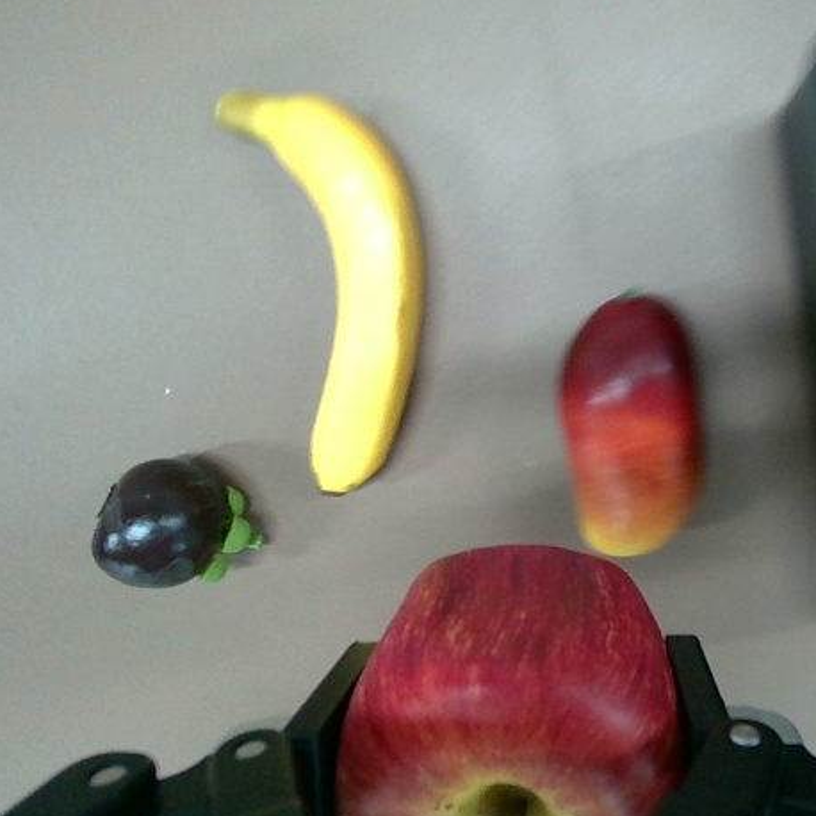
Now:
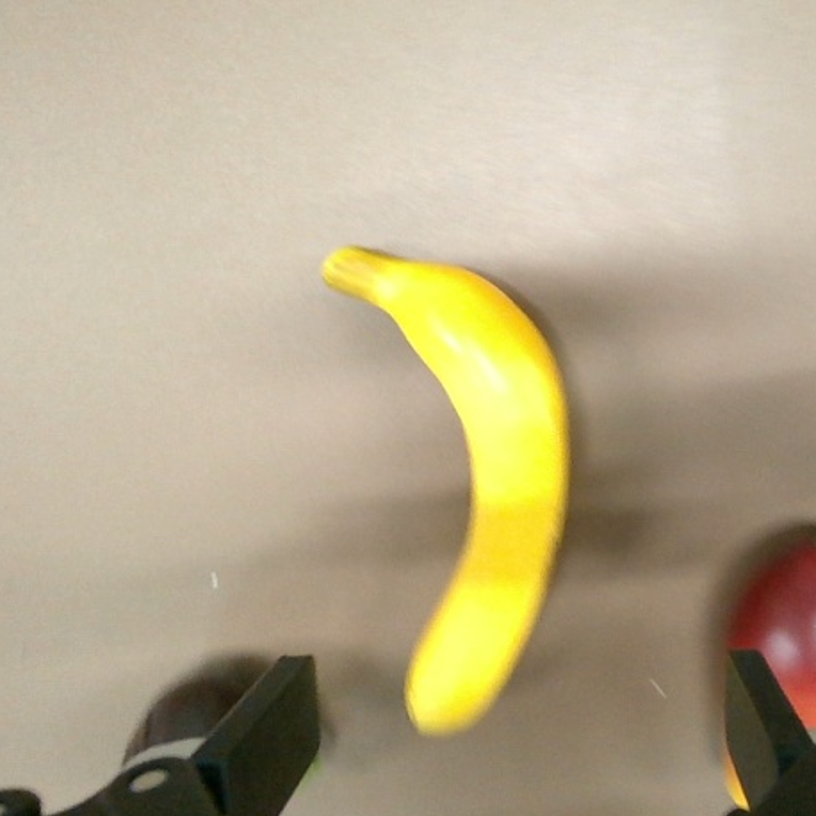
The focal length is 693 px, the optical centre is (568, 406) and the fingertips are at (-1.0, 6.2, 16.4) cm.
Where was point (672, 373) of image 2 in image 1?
[502, 177]
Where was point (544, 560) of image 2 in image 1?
[398, 332]
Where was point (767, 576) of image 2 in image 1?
[584, 335]
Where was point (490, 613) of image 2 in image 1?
[363, 383]
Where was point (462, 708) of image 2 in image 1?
[354, 466]
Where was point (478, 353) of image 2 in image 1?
[334, 164]
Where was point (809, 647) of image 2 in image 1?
[613, 380]
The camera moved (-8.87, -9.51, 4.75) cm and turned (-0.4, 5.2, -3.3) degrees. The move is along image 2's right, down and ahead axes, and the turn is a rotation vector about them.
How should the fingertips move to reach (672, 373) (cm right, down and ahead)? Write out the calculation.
Match in image 1: (502, 177)
Lens distortion: small
Corrected for the turn = (502, 177) rotated by (0.4, -5.2, 3.3) degrees = (451, 164)
Disparity in x = 451 − 672 = -221 px
Pixels from centre = 451 − 568 = -117 px
Depth = (focal length × move right − pixels from centre × move ahead) ÷ disparity = (693 × (-8.87) − (-117) × 4.75) ÷ (-221) = (-6146.91 − (-555.75)) ÷ (-221) = -5591.16 ÷ (-221) = 25.3 cm
Right of the camera = (x − centre x) × depth ÷ focal length = (672 − 568) × 25.3 ÷ 693 = 3.8 cm
Down from the camera = (y − centre y) × depth ÷ focal length = (373 − 406) × 25.3 ÷ 693 = -1.2 cm
Offset = (right, down, depth) − fingertips = (3.8, -1.2, 25.3) − (-1.0, 6.2, 16.4) = (4.8, -7.4, 8.9) cm
If I closed now, would that point be between the fingertips? no
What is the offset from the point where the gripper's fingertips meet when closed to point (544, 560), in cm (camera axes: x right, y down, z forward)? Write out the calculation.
Match in image 1: (398, 332)
Lens distortion: small
Corrected for the turn = (398, 332) rotated by (0.4, -5.2, 3.3) degrees = (334, 313)
Disparity in y = 313 − 560 = -247 px
Pixels from centre = 313 − 406 = -93 px
Depth = (focal length × move down − pixels from centre × move ahead) ÷ disparity = (693 × (-9.51) − (-93) × 4.75) ÷ (-247) = (-6590.43 − (-441.75)) ÷ (-247) = -6148.68 ÷ (-247) = 24.9 cm
Right of the camera = (x − centre x) × depth ÷ focal length = (544 − 568) × 24.9 ÷ 693 = -0.9 cm
Down from the camera = (y − centre y) × depth ÷ focal length = (560 − 406) × 24.9 ÷ 693 = 5.5 cm
Offset = (right, down, depth) − fingertips = (-0.9, 5.5, 24.9) − (-1.0, 6.2, 16.4) = (0.1, -0.7, 8.5) cm
If I closed now, would that point be between the fingertips? no
